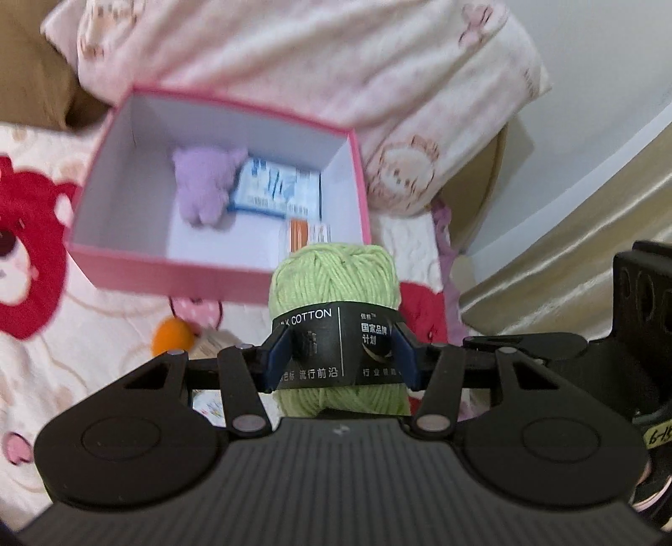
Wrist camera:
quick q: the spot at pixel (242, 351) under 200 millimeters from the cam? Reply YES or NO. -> YES
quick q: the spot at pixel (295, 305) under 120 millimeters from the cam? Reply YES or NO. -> NO
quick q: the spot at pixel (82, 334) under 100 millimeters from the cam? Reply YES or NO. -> NO
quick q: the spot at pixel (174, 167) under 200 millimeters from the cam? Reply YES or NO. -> NO
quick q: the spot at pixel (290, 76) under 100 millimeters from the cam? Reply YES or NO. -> NO
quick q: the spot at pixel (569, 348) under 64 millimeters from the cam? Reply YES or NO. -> NO
